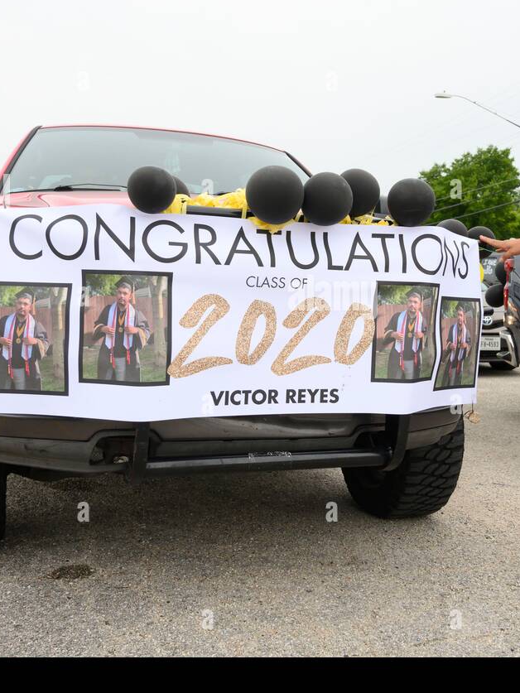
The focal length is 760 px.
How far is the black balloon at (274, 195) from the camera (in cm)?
244.1
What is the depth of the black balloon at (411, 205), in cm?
277.5
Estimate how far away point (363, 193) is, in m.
2.693
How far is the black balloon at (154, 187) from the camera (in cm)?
240.8
